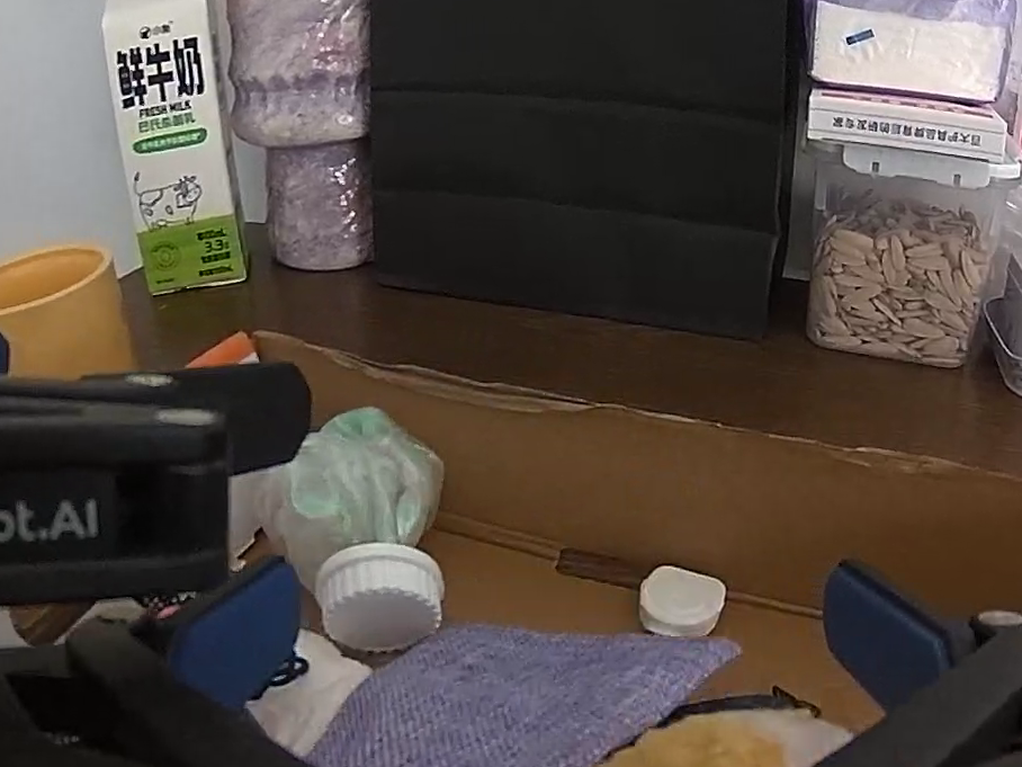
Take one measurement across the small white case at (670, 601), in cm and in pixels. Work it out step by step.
Real size: about 2.8 cm
Edges: (639, 594), (720, 614)
Size in pixels = sqrt((720 - 639)^2 + (614 - 594)^2) = 83 px
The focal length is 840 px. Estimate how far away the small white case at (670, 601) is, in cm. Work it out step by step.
Depth = focal length * real size / size in pixels = 840 * 2.8 / 83 = 28.3 cm
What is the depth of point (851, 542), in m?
0.257
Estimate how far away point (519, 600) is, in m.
0.286
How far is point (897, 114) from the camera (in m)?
0.357
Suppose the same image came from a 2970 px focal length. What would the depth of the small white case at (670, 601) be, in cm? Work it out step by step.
Depth = focal length * real size / size in pixels = 2970 * 2.8 / 83 = 100.2 cm
